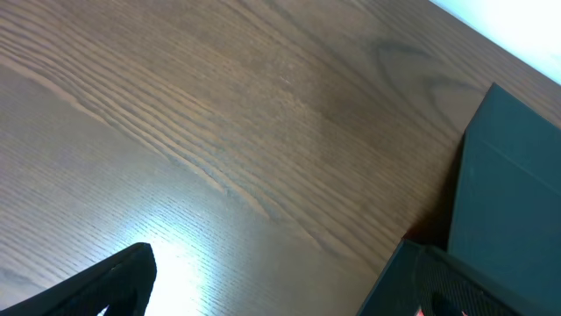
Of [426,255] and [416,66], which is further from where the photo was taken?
[416,66]

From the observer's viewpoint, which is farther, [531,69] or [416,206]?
[531,69]

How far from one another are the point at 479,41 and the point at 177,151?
422 millimetres

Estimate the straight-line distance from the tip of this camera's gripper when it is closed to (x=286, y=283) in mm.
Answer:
273

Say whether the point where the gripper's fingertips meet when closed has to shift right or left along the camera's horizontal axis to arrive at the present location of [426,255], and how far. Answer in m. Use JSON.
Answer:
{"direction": "right", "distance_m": 0.046}

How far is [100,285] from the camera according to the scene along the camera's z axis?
6.9 cm

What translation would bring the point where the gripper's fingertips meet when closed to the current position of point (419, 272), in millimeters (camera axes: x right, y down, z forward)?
(45, 3, -3)

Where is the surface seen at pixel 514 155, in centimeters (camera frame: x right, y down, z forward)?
(30.8, -0.4, 37.6)

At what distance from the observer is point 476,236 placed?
0.982ft

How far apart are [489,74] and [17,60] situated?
58.8 centimetres

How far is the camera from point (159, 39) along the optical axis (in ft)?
1.121

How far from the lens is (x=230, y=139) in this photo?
344mm

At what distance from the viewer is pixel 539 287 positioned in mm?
307

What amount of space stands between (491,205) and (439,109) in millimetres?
133

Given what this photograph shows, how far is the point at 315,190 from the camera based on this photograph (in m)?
0.351

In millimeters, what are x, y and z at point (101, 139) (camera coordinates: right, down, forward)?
(-213, -23, 330)

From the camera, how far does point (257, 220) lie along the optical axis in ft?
1.124

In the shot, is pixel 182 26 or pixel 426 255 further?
pixel 182 26

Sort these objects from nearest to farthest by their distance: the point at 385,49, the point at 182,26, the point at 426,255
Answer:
the point at 426,255, the point at 182,26, the point at 385,49

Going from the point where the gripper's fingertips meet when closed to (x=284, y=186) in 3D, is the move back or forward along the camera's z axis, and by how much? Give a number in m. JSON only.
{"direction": "forward", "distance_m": 0.252}

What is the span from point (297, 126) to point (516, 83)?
12.17 inches

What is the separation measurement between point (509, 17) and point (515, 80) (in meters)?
0.083

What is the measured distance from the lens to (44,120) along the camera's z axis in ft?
1.067

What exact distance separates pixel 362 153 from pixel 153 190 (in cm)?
25.7

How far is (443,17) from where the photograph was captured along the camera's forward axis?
0.378 meters

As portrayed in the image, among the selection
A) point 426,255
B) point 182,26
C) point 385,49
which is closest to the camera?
point 426,255

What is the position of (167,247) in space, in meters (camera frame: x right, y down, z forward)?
(-0.135, 0.104, 0.332)
